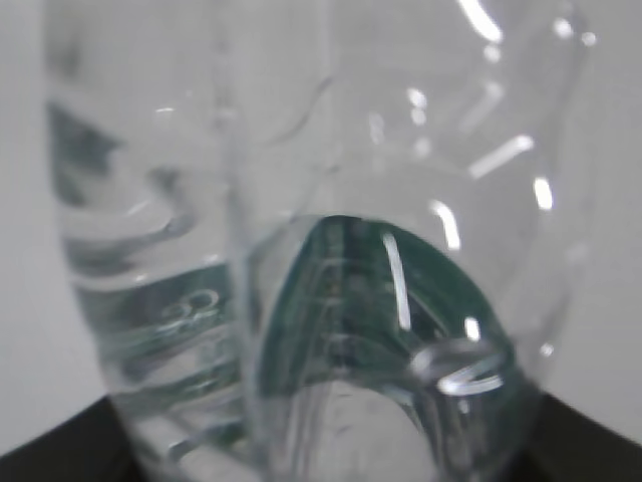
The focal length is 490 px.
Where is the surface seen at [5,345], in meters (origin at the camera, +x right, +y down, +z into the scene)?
(-0.183, 0.071, 0.286)

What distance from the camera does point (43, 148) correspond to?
0.31 m

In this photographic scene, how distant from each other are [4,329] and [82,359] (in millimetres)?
86

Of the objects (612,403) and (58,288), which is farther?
(58,288)

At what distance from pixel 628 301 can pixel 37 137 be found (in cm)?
36.3

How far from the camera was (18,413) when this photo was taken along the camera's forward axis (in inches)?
11.70

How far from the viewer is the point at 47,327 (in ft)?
1.06

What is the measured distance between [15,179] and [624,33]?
1.208ft

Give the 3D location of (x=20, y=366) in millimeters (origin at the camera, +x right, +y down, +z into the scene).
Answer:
(-182, 86, 298)

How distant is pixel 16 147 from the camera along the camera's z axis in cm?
29.1

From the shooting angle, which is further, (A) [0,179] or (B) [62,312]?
(B) [62,312]

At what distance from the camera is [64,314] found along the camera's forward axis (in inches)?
13.34

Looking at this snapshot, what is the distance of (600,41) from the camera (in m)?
0.29

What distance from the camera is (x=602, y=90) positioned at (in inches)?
11.50

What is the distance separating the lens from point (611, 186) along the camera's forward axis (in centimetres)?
28.5

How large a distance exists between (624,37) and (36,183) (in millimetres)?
366

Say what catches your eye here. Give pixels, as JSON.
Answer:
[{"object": "bottle", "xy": [301, 261]}]
